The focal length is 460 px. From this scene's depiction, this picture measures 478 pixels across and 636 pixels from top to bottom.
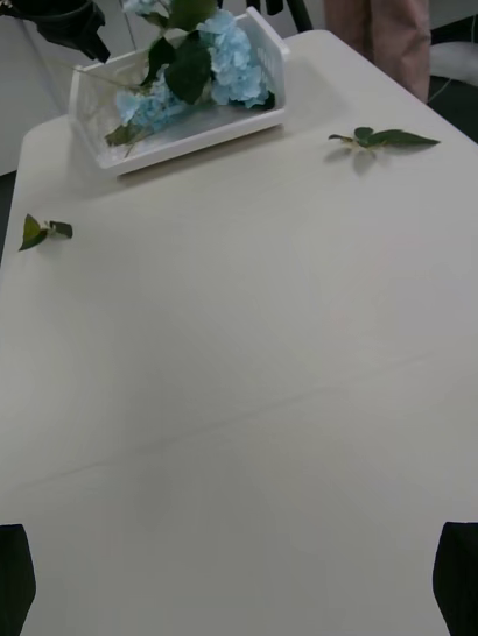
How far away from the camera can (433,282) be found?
0.512 meters

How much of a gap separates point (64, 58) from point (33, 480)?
2.322 m

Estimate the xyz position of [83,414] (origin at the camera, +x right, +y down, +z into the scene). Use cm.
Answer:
(-17.0, 10.5, 49.4)

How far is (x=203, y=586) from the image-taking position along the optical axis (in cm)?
36.6

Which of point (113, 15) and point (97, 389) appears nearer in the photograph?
point (97, 389)

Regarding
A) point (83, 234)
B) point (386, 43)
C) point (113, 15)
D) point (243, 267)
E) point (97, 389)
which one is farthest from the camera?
point (113, 15)

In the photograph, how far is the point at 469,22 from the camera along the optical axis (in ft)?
7.732

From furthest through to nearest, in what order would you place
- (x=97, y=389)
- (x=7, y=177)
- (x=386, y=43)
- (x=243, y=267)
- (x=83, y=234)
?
(x=7, y=177), (x=386, y=43), (x=83, y=234), (x=243, y=267), (x=97, y=389)

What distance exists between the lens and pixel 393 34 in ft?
4.880

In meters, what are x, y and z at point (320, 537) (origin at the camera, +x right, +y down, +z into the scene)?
(0.065, 0.177, 0.372)

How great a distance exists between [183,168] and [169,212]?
0.382 ft

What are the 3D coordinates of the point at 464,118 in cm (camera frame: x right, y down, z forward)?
(96.1, -85.3, 195.7)

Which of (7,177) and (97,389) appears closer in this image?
(97,389)

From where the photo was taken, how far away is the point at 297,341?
0.498m

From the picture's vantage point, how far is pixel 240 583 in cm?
36.3

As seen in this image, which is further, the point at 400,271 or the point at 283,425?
the point at 400,271

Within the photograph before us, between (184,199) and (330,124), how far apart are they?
0.281 meters

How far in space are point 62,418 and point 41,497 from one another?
86mm

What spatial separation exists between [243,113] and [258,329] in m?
0.491

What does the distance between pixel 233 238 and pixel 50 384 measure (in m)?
0.302

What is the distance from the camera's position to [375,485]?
0.389m

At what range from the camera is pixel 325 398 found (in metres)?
0.449

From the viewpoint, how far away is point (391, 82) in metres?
0.813
